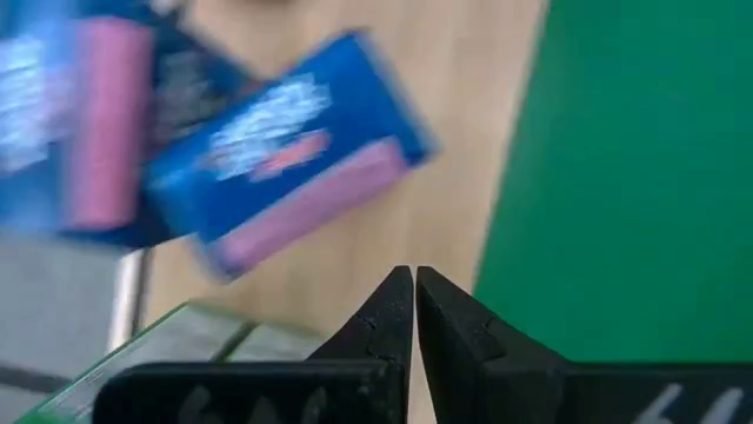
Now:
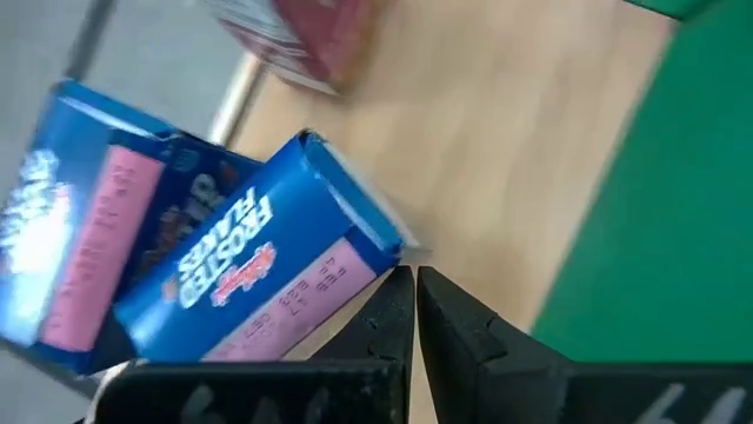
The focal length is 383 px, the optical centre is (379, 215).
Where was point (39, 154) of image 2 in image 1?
[15, 40]
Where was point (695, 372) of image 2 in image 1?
on the gripper
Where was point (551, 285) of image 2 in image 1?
[516, 136]
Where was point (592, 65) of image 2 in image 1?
out of view
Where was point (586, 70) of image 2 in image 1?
out of view
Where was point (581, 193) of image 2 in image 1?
[529, 45]
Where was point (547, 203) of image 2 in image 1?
[501, 60]
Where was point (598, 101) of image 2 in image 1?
out of view
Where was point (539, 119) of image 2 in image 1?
out of view
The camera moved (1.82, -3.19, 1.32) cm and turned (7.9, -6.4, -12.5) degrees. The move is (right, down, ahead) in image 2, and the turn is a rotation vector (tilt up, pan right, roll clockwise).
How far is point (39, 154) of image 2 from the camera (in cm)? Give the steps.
In image 1: (15, 40)
Lens distortion: small
Without the rotation = (15, 40) rotated by (-7.9, 6.4, 12.5) degrees = (140, 53)
Parallax in x = 140 - 39 = 101 px
Pixels from centre = 140 - 379 = -239 px
Depth = (focal length × move right - pixels from centre × move ahead) / parallax = (383 × 1.82 - (-239) × 1.32) / 101 = (697.06 - (-315.48)) / 101 = 1012.54 / 101 = 10.0 cm
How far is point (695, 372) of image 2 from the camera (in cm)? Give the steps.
In image 1: it moves with the camera, so can't triangulate
Depth by eye ≈ 3.5 cm
